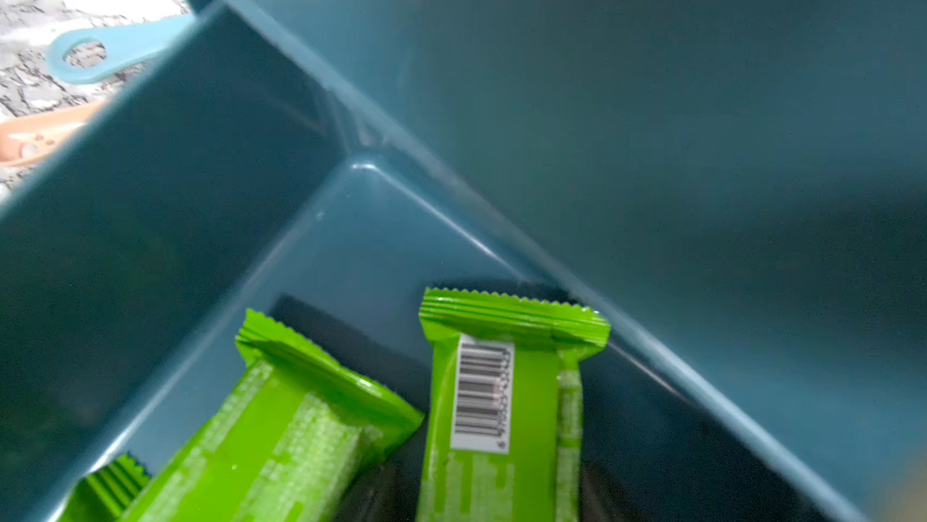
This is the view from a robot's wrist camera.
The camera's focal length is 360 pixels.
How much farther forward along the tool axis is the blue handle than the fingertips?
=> 15.1 centimeters ahead.
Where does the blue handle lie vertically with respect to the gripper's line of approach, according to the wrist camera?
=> 10.7 centimeters up.
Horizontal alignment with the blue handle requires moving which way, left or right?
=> Left, no doubt.
